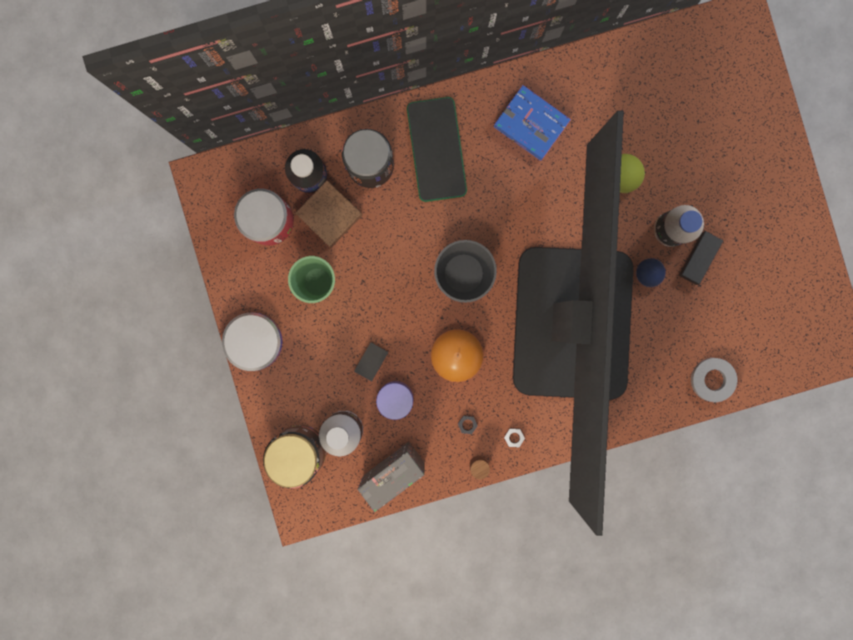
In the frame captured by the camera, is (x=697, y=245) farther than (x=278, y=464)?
Yes

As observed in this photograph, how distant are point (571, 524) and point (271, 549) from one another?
615 mm

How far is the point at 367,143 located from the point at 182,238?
3.321 feet

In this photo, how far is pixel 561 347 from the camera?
200.9 cm

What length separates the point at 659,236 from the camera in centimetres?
198.9

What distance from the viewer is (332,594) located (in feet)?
9.14

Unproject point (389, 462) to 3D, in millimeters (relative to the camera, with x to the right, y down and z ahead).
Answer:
(-51, 198, 1889)

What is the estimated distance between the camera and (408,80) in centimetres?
235.1

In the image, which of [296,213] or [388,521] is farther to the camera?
[388,521]

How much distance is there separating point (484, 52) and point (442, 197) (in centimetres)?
40.1

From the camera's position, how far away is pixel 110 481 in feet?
9.14

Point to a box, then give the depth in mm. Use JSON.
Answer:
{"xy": [531, 122], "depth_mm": 1992}

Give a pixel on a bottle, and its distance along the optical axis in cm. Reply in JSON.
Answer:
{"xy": [341, 433], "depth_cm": 186.8}

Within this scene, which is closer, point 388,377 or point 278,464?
point 278,464

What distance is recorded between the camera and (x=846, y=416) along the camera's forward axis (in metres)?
2.79

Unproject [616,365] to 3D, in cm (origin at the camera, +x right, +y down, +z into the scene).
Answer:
(27.9, 6.7, 200.9)

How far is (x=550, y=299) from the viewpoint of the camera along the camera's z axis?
2.01 meters

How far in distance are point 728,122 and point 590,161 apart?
0.932ft

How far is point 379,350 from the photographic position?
2.00 metres
